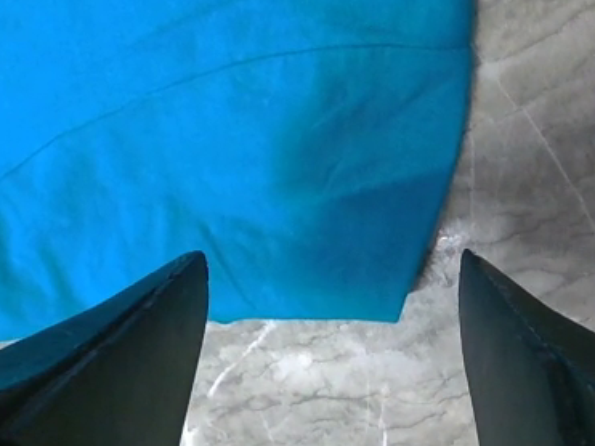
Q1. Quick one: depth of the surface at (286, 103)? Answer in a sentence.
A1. From where the picture was taken, the surface at (286, 103) is about 6.5 inches away.

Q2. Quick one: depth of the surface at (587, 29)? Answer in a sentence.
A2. From where the picture was taken, the surface at (587, 29) is about 5.2 inches away.

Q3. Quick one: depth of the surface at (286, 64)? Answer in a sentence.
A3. From where the picture was taken, the surface at (286, 64) is about 6.4 inches away.

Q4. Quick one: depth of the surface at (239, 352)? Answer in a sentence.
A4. From where the picture was taken, the surface at (239, 352) is about 8.3 inches away.

